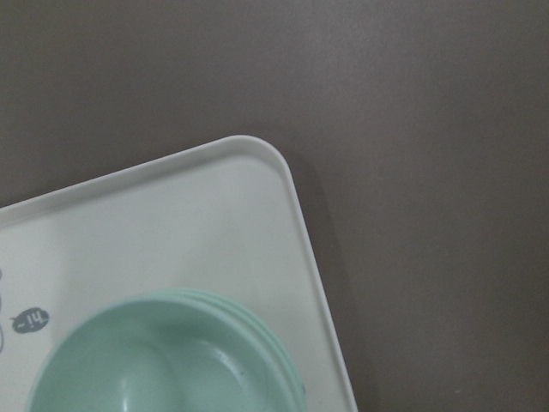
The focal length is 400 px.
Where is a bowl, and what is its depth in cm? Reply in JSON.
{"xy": [174, 349], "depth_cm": 22.9}
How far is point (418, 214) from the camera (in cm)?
25.5
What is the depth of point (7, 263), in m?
0.280
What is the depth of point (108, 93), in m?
0.283
